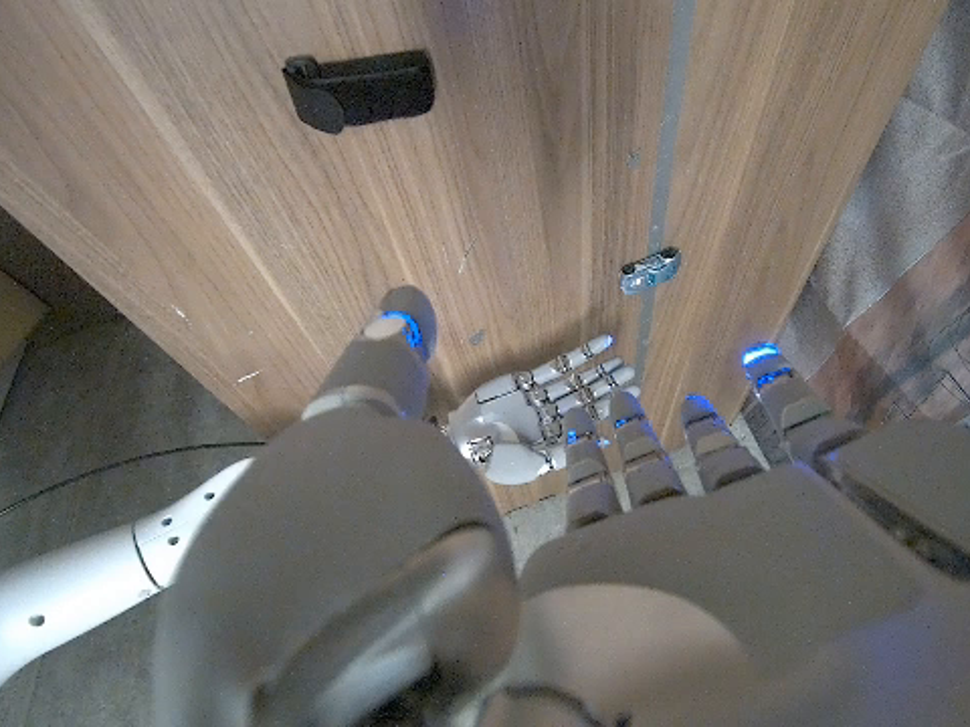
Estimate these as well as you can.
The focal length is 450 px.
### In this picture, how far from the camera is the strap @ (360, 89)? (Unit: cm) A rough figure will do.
27 cm.

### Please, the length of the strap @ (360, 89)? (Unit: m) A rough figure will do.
0.09 m.

